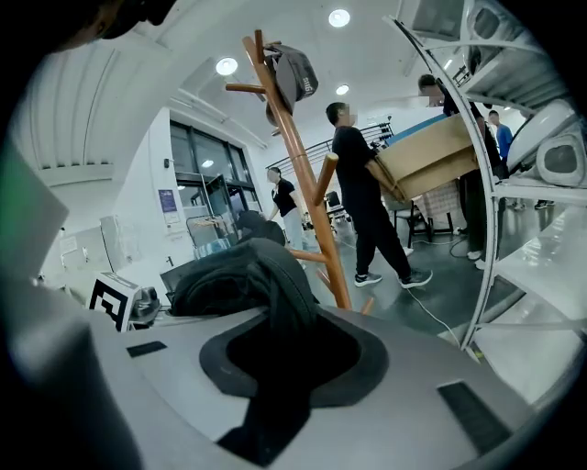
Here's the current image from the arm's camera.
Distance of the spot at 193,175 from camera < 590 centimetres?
yes
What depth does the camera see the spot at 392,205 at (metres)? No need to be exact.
about 1.57 metres
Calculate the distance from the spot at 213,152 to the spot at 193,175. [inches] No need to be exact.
about 59 inches
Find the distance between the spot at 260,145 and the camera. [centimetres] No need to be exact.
about 548 centimetres
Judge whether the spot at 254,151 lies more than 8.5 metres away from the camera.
no
